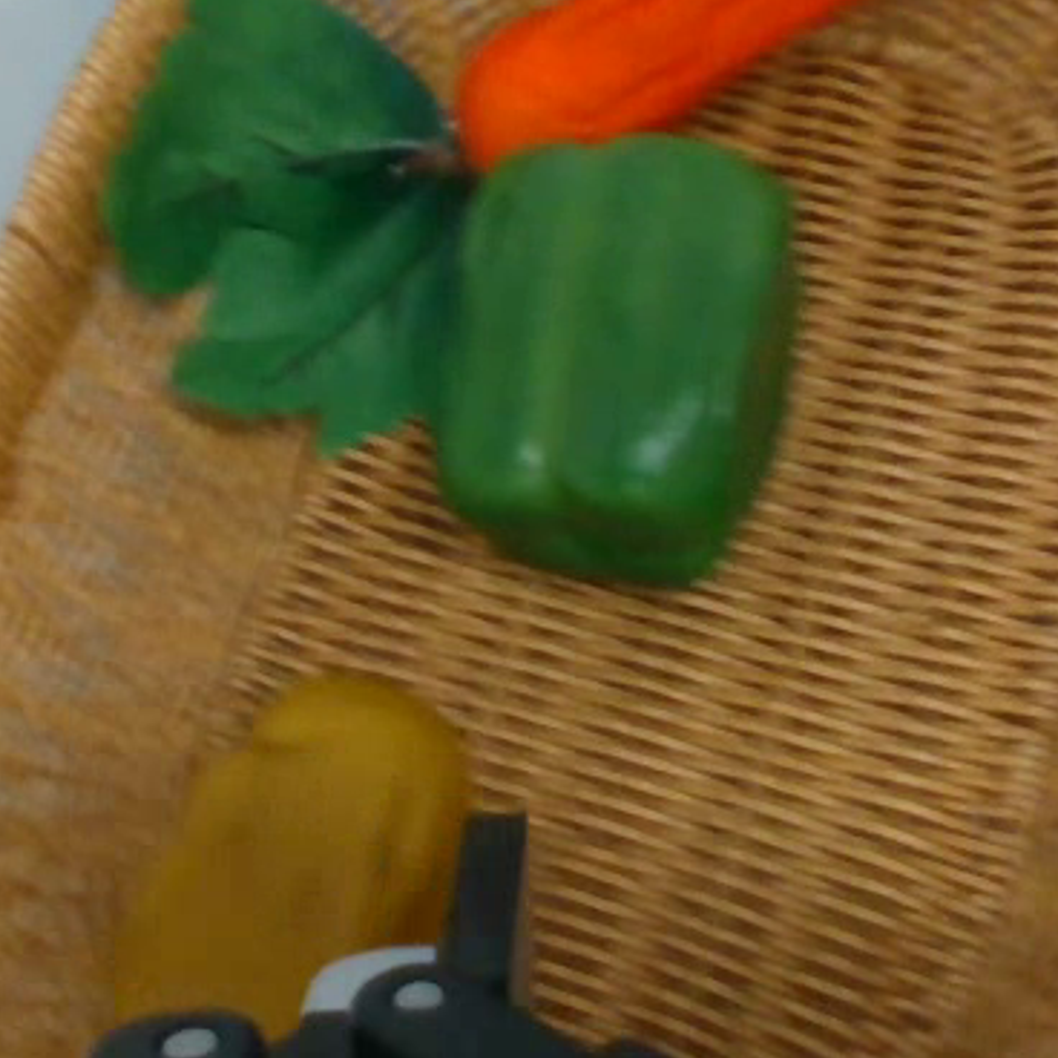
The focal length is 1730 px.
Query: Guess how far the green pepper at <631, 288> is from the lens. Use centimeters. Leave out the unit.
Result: 31.9
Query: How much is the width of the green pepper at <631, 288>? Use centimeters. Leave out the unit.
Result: 6.5
